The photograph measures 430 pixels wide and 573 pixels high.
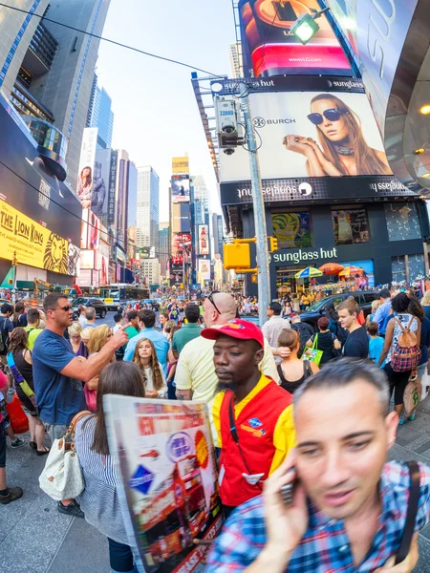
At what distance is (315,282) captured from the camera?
1063 inches

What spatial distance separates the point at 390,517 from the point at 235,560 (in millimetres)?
467

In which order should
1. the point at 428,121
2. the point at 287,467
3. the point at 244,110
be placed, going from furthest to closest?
the point at 244,110, the point at 428,121, the point at 287,467

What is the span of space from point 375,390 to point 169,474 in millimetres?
805

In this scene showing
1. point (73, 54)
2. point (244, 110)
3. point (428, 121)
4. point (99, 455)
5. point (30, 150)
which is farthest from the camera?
point (73, 54)

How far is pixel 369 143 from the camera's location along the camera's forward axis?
1172 inches

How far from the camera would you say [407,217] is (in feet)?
98.0

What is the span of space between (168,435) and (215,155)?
36.7m

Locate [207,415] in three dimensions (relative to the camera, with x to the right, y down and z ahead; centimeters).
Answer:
(-3, 62, 153)

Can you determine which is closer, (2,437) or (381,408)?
(381,408)

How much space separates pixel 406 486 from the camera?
38.6 inches

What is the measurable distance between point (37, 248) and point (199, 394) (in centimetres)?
4470

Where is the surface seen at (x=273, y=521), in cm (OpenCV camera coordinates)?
(15, 61, 82)

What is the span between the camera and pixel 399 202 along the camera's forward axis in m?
29.8

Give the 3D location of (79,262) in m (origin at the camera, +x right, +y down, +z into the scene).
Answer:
(-28.24, -5.09, 66.75)

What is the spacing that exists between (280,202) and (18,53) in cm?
4864

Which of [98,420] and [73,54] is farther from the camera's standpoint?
[73,54]

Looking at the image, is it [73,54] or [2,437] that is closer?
[2,437]

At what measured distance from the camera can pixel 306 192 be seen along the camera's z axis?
2748 cm

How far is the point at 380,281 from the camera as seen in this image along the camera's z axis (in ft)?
93.1

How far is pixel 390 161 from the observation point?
22.4 feet

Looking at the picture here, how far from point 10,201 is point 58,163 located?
59.7 ft

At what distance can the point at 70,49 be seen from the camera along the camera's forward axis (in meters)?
71.4
